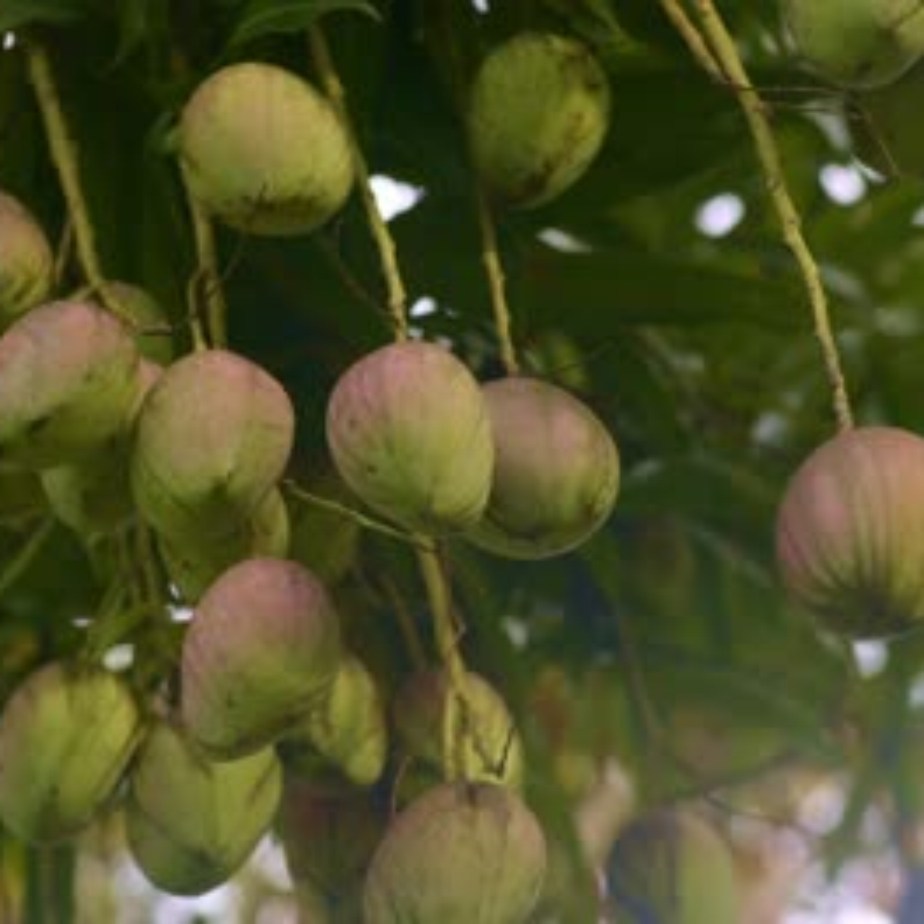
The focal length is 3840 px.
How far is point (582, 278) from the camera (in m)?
2.078
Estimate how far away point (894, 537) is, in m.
1.632
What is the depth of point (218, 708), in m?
1.654
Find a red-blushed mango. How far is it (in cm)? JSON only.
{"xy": [876, 533], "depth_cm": 162.8}
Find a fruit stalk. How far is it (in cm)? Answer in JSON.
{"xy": [365, 187], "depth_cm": 172.0}
